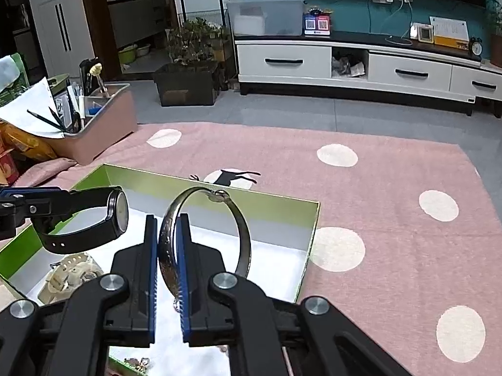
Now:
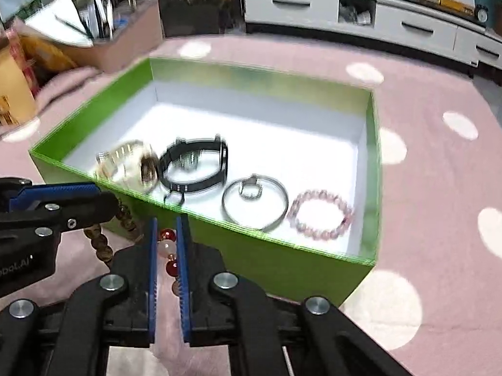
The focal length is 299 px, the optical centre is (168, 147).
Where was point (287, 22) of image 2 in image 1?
[281, 81]
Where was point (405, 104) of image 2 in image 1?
[376, 191]
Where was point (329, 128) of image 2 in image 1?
[277, 238]
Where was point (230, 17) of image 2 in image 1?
[225, 78]
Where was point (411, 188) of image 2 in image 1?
[360, 299]
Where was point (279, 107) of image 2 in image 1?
[225, 218]
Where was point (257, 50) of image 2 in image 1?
[226, 139]
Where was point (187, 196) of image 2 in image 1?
hidden
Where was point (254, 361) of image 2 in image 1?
on the gripper
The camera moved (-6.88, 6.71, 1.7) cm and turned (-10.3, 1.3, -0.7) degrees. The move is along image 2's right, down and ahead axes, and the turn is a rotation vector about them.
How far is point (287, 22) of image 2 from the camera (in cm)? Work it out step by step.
Match in image 1: (281, 81)
Lens distortion: too large to triangulate
Depth: about 162.1 cm
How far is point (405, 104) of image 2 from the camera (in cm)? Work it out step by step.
Match in image 1: (376, 191)
Lens distortion: too large to triangulate
Depth: about 33.7 cm
